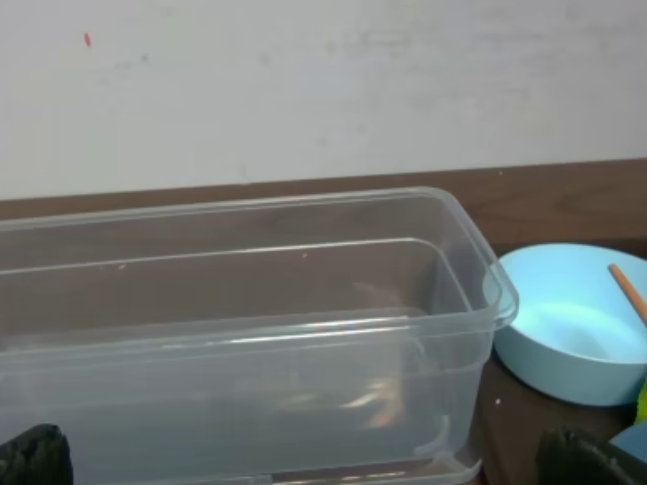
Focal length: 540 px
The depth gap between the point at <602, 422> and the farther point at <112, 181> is 30.1 centimeters.
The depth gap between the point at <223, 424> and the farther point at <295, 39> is 29.2 centimeters.
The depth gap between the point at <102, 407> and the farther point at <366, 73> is 32.4 centimeters.
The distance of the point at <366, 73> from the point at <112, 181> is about 30.2 centimeters.
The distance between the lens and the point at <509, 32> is 55.0 centimeters.
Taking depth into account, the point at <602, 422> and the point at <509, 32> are 40.0 centimeters apart.
